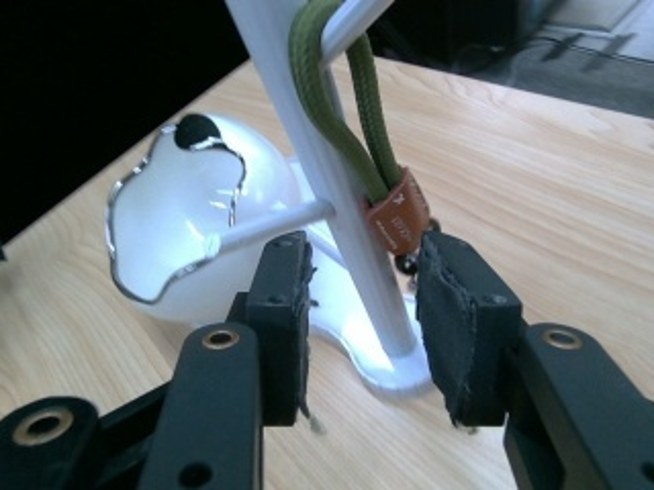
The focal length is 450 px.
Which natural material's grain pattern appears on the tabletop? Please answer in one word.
Wood
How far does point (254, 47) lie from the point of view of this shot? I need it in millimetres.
118 mm
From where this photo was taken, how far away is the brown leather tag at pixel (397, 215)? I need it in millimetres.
164 mm
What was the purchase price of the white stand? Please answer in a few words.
The photo cannot show that.
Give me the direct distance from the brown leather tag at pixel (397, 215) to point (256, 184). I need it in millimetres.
104 mm
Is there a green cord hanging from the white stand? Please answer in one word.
Yes
